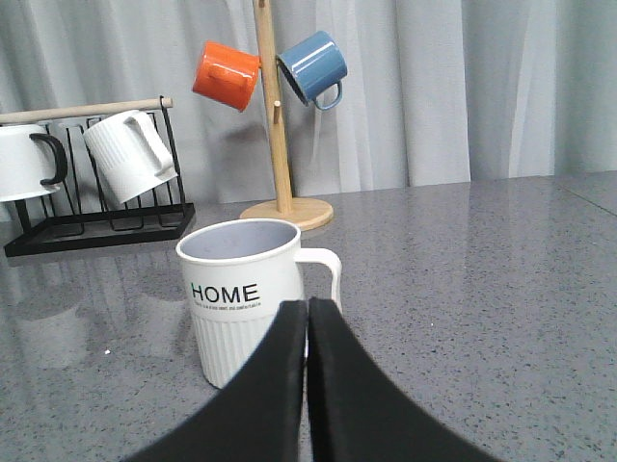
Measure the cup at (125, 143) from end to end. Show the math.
Real span ~ 9.9 cm
Edges: (112, 116), (148, 188)
Apparent span = sqrt((148 - 112)**2 + (188 - 116)**2) = 80 px
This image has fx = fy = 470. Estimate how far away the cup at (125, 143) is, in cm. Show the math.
Distance = focal length * real span / apparent span = 470 * 9.9 / 80 = 58.2 cm
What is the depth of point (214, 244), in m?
0.351
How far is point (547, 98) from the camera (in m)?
0.730
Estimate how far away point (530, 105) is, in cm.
72.8
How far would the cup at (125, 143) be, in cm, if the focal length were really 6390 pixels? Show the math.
Distance = focal length * real span / apparent span = 6390 * 9.9 / 80 = 790.8 cm
